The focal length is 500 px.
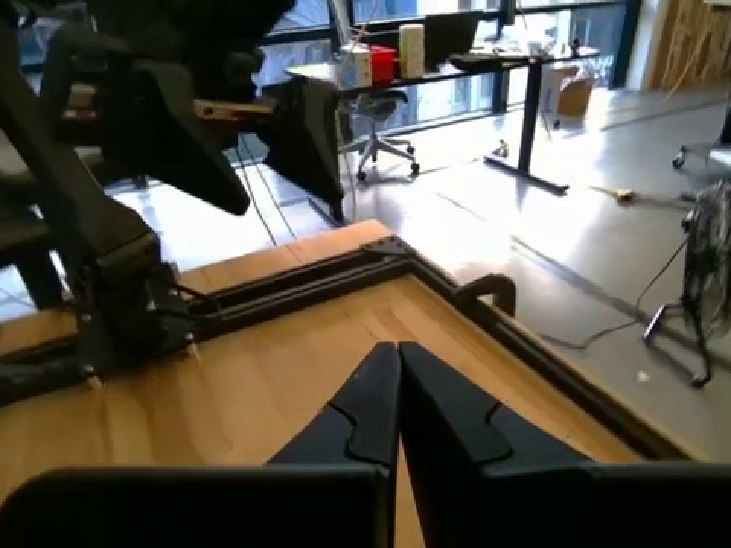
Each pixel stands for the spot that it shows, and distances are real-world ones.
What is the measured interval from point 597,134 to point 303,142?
4137 millimetres

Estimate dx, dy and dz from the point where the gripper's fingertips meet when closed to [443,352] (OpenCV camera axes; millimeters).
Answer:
(79, 69, 443)

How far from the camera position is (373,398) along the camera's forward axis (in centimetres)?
7.7

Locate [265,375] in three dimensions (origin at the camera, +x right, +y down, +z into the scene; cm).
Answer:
(-10.8, 10.9, 53.1)

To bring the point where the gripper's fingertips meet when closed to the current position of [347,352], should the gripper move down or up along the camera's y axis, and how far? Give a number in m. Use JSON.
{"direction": "down", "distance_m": 0.071}

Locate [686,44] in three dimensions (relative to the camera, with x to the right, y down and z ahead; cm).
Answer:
(291.2, -208.3, 448.8)

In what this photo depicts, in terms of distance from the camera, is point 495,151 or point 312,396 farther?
point 495,151

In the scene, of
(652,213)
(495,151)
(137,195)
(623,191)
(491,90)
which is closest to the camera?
(652,213)

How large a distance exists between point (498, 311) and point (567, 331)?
1445 mm

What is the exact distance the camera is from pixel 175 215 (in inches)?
115.39

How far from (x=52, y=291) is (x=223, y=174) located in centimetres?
71.3

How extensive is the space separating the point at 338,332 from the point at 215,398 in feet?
0.53

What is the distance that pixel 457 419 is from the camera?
0.227 feet

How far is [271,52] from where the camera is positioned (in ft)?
10.63

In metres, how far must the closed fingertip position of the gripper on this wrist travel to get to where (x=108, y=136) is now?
0.21

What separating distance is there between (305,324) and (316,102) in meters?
0.34

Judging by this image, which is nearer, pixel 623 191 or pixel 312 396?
pixel 312 396

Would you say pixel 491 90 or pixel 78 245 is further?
pixel 491 90

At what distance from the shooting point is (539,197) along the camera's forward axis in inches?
116.20

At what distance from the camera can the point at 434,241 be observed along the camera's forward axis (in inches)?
100.56

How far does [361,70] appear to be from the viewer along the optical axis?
7.054 ft

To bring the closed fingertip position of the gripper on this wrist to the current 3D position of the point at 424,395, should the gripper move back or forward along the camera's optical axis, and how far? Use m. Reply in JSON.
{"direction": "back", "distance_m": 0.030}

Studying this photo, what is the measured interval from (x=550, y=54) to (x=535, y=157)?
39.66 inches

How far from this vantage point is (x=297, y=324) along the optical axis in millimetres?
605

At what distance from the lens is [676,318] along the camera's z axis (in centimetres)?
189.6

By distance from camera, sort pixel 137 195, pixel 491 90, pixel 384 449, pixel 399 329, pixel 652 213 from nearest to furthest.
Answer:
pixel 384 449 < pixel 399 329 < pixel 652 213 < pixel 137 195 < pixel 491 90

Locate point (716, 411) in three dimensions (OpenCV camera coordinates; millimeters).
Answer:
(1071, 421, 1510)
